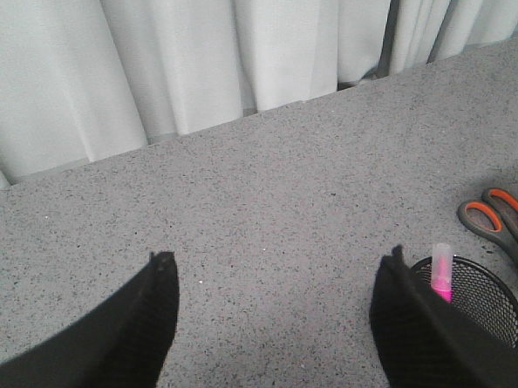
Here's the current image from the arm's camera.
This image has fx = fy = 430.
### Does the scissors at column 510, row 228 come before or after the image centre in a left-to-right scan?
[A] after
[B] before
[A] after

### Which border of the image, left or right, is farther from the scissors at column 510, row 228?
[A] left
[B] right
[A] left

